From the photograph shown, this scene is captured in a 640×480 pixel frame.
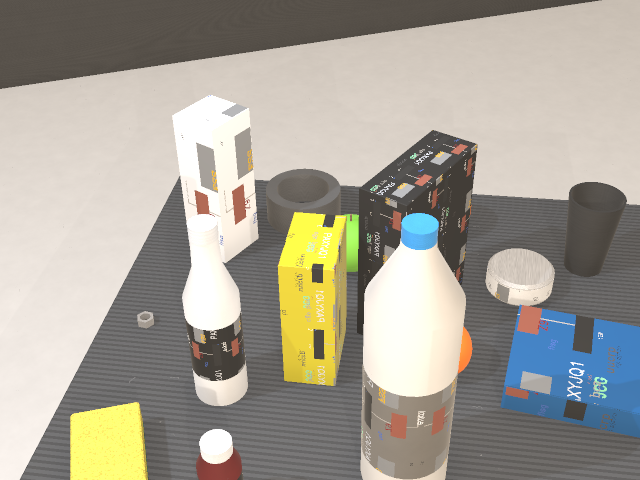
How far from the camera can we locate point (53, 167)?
308.6cm

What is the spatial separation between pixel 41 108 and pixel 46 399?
1.696 m

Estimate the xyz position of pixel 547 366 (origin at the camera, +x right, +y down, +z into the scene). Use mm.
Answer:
(254, 141, 925)

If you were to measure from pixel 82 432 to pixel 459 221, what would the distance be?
49.5 cm

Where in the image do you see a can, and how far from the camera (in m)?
[520,277], 1.052 m

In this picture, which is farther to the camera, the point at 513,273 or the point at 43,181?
the point at 43,181

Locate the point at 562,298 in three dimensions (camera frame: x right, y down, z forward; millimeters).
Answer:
(313, 76, 1071)

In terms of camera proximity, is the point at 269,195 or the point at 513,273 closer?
the point at 513,273

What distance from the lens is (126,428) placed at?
33.92 inches

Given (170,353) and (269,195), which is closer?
(170,353)

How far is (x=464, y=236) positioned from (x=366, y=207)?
191 mm

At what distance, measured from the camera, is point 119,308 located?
3.505ft

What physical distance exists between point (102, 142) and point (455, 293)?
2.744 meters

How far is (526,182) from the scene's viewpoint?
9.694ft

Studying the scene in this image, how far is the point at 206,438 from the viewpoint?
2.523 feet

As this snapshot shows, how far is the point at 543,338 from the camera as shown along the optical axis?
0.961m

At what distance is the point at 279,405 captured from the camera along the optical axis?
0.931 metres

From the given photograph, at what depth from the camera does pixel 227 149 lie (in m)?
1.056
